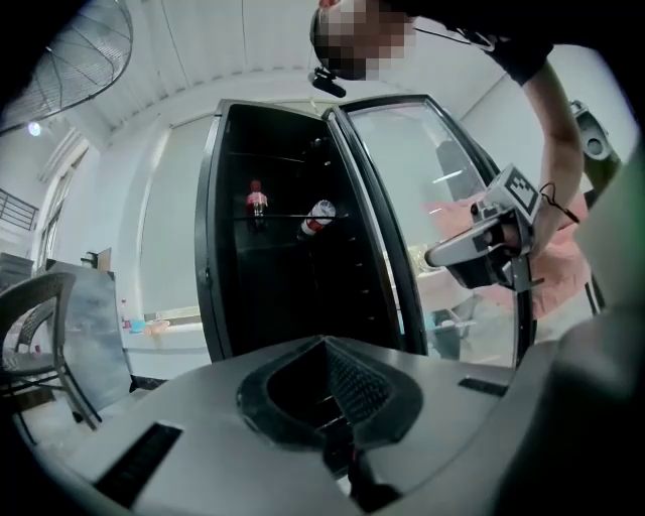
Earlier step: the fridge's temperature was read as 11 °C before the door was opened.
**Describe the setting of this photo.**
a white-walled room with an open fridge

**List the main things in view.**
open black fridge, drinks, chair, fan, person, grippers

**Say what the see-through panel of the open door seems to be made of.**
glass

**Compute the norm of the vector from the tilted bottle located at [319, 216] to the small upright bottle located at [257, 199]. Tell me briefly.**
0.178m

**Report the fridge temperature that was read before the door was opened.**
11 °C

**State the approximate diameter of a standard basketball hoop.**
A standard basketball hoop is about 46 cm (18 inches) in diameter.

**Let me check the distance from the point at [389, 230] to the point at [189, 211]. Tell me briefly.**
Looks like 1.399m.

